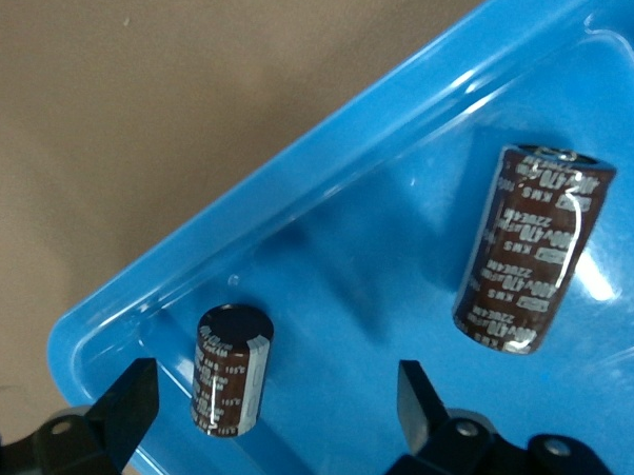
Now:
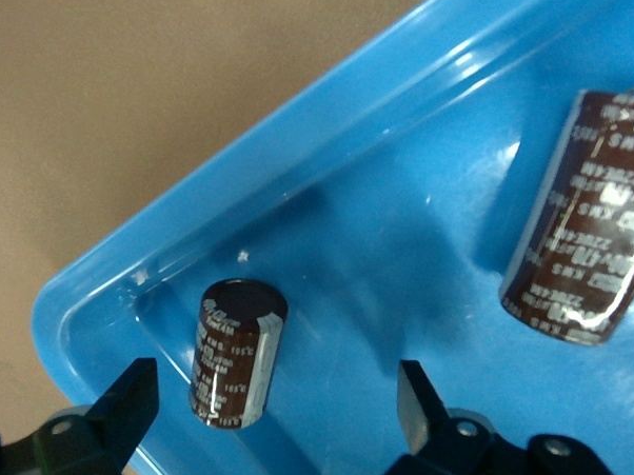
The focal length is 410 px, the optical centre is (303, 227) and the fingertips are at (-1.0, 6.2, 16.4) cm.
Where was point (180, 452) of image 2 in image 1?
[182, 457]
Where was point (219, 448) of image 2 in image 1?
[219, 453]
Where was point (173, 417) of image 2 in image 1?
[175, 427]
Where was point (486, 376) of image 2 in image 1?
[448, 378]
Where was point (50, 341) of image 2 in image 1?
[64, 369]
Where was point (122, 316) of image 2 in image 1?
[128, 341]
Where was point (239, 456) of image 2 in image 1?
[238, 460]
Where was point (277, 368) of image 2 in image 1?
[268, 380]
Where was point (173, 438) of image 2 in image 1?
[175, 445]
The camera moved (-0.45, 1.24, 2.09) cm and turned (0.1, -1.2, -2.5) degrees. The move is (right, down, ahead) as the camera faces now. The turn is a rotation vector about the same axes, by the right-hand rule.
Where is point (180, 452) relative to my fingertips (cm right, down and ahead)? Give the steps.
Same point in image 1: (182, 457)
Lens distortion: small
Without the rotation = (182, 457) rotated by (-0.1, 1.2, 2.5) degrees = (181, 451)
Parallax in x = 181 − 180 = 1 px, too small to triangulate
Estimated depth ≈ 16.4 cm
Right of the camera = (x − centre x) × depth ÷ focal length = (180 − 303) × 16.4 ÷ 410 = -4.9 cm
Down from the camera = (y − centre y) × depth ÷ focal length = (452 − 227) × 16.4 ÷ 410 = 9.0 cm
From the fingertips = (right, down, depth) − fingertips = (-4.9, 9.0, 16.4) − (-1.0, 6.2, 16.4) = (-3.9, 2.8, 0.0) cm
Between the fingers? no
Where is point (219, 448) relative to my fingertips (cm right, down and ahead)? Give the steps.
Same point in image 1: (219, 453)
Lens distortion: small
Without the rotation = (219, 453) rotated by (-0.1, 1.2, 2.5) degrees = (218, 449)
Parallax in x = 218 − 219 = -1 px, too small to triangulate
Estimated depth ≈ 17.1 cm
Right of the camera = (x − centre x) × depth ÷ focal length = (219 − 303) × 17.1 ÷ 410 = -3.5 cm
Down from the camera = (y − centre y) × depth ÷ focal length = (448 − 227) × 17.1 ÷ 410 = 9.2 cm
From the fingertips = (right, down, depth) − fingertips = (-3.5, 9.2, 17.1) − (-1.0, 6.2, 16.4) = (-2.5, 3.0, 0.7) cm
Between the fingers? no
